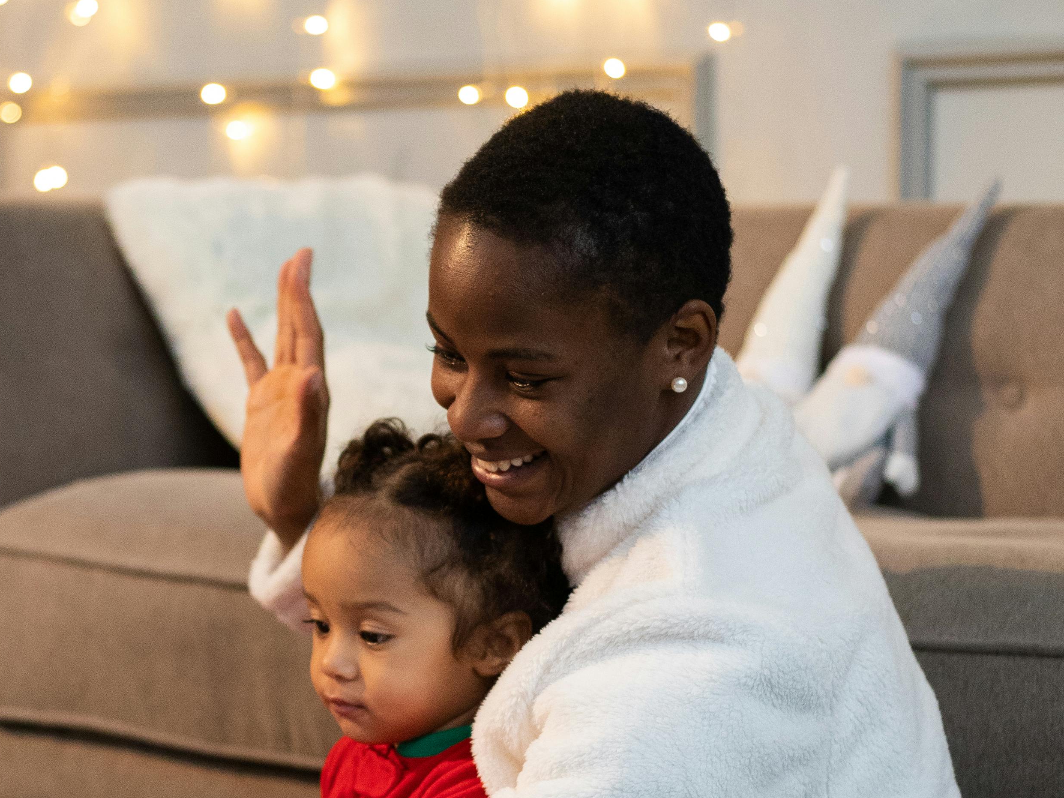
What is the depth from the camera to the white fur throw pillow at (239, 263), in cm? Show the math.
Opposite edges: (104, 210), (436, 210)
Real size parallel to the image plane ≈ 34.0 cm
Size in the image = 436 − 104 = 332 px
Focal length ≈ 2290 px
Depth = focal length × real size / size in the image = 2290 × 34.0 / 332 = 234.5 cm
